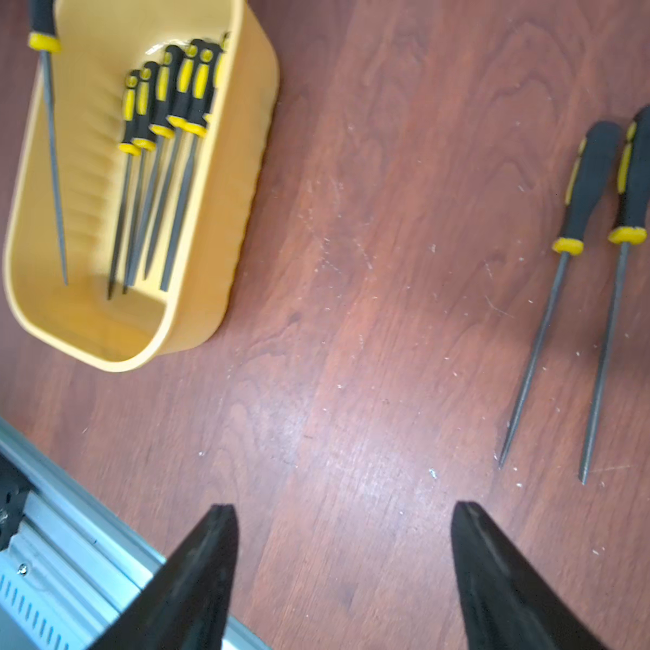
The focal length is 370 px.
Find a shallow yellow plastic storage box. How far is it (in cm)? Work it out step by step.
Pixel: (138, 326)
Opposite edges: (22, 151), (251, 202)
Size in the image = √((251 − 22)² + (202 − 151)²) = 235 px
Actual size ≈ 16.9 cm
Distance = focal length × actual size ÷ size in the image = 370 × 16.9 ÷ 235 = 26.6 cm
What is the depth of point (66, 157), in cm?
27.9
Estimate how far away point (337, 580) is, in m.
0.236
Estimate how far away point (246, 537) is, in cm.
26.1
